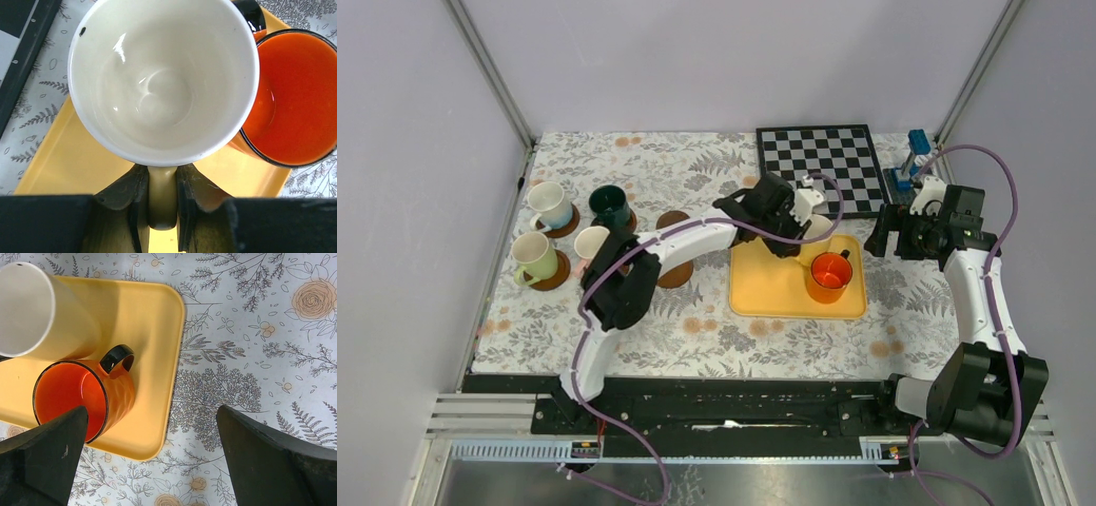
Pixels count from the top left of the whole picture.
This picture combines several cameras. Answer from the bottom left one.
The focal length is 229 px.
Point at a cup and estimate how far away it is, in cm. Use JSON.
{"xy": [33, 311], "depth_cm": 22.7}
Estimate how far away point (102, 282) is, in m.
0.289
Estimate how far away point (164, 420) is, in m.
0.292
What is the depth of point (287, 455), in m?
0.071
